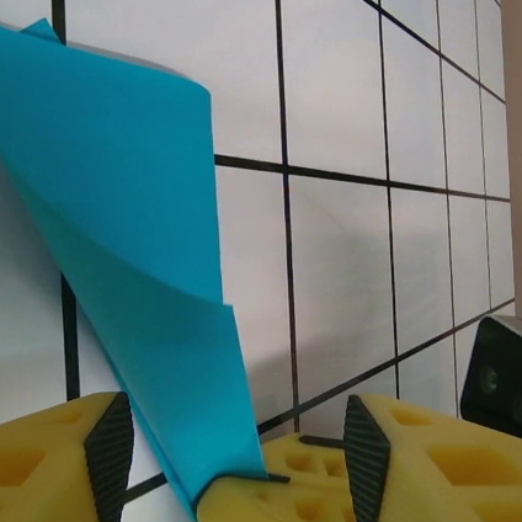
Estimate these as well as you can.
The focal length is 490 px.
Relative to the gripper, how far over to the left or right is the cyan-blue paper at 101,137?
Around 3.8 centimeters left.
Measure how far the cyan-blue paper at 101,137 sits above or below the gripper's centerline in the wrist view.
Jog 3.7 centimeters up.
what's the forward distance to the cyan-blue paper at 101,137 from the fingertips along the approach axis
Still 6.5 centimeters.
